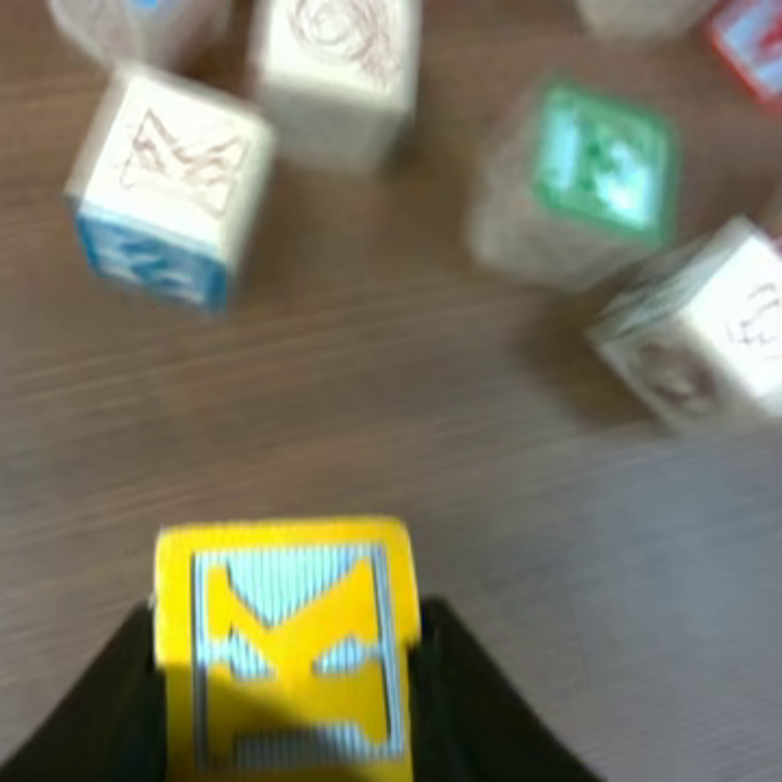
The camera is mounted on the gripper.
Compared with 5.4cm, is the pale whitish cube at pixel [168, 185] narrower? True or false? True.
Left or right: which way does the pale whitish cube at pixel [168, 185] travel to reach the soccer-ball cube at pixel [335, 46] in this shot? Right.
Which way does the pale whitish cube at pixel [168, 185] have to go in the picture to reach the soccer-ball cube at pixel [335, 46]? Up or down? Up.
